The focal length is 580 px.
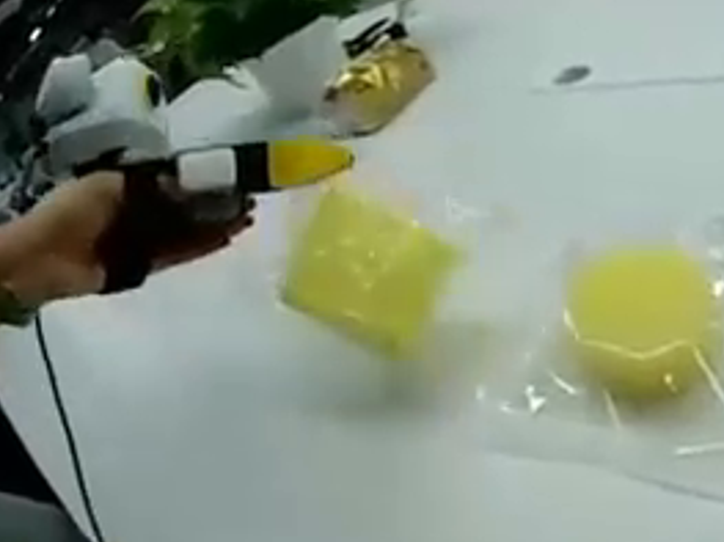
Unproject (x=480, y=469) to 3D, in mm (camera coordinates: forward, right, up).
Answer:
(279, 59, -101)

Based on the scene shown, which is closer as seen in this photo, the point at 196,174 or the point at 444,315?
the point at 196,174

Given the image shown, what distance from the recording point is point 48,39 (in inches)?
196.96

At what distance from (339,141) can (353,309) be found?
443 millimetres

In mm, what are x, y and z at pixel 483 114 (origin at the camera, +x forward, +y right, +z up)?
(585, 124, 166)

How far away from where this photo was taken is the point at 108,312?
735 millimetres

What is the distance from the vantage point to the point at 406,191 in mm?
539

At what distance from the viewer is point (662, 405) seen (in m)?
0.247

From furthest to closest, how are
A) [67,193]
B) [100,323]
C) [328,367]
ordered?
1. [100,323]
2. [328,367]
3. [67,193]

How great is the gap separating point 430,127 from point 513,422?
0.406m

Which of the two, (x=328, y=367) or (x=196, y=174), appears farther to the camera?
(x=328, y=367)

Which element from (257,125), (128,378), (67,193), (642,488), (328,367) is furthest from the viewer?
(257,125)

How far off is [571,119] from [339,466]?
360 mm

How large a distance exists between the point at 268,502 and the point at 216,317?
0.249 metres

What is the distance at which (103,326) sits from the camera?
71.5 centimetres

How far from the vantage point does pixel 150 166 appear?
1.023 ft

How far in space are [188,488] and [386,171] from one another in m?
0.361

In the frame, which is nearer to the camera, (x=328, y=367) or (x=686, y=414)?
(x=686, y=414)

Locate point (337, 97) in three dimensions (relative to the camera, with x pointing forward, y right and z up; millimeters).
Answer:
(692, -33, 213)

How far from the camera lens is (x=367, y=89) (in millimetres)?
675

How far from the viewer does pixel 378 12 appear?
3.887 feet

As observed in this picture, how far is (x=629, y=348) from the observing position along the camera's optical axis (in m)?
0.248

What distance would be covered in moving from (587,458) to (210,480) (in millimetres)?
258
